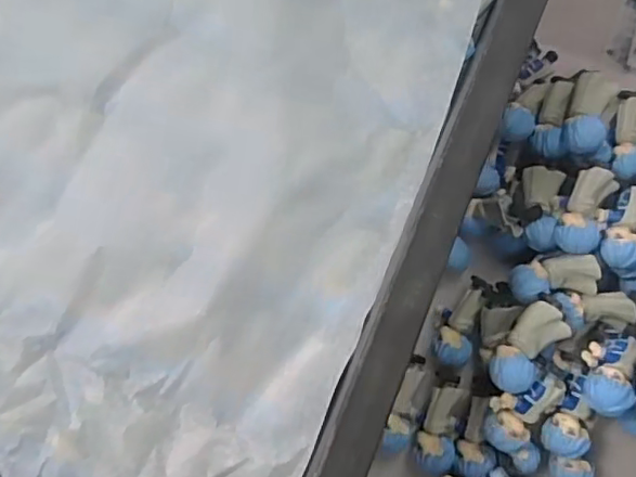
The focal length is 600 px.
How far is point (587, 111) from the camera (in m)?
0.409
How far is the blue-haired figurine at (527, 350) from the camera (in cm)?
37.1
